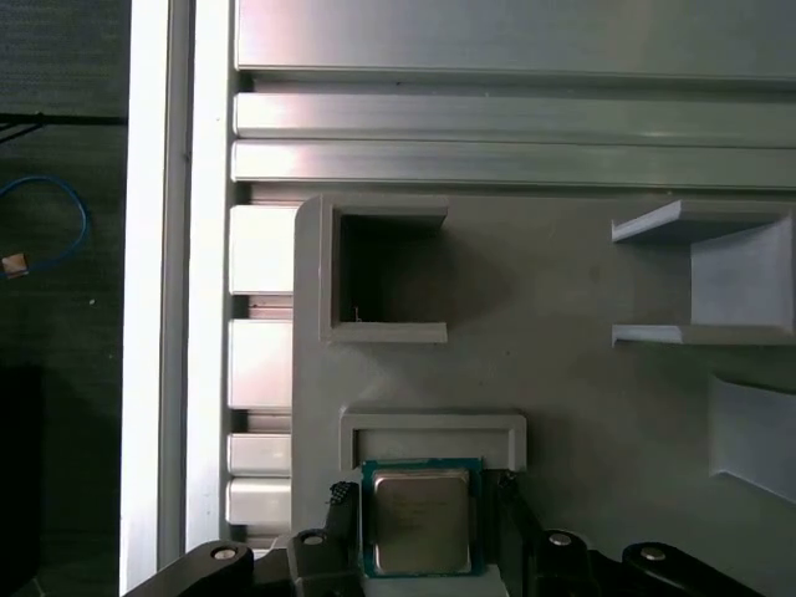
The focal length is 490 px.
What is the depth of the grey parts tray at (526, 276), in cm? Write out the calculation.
Actual span ≈ 14.1 cm
Edge pixels: (294, 388), (709, 396)
Span in the image = sqrt((709 - 294)^2 + (396 - 388)^2) = 415 px
Depth = focal length * actual span / span in the image = 490 * 14.1 / 415 = 16.6 cm
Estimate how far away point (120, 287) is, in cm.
101.4
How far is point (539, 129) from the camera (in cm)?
17.4
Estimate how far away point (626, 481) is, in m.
0.17
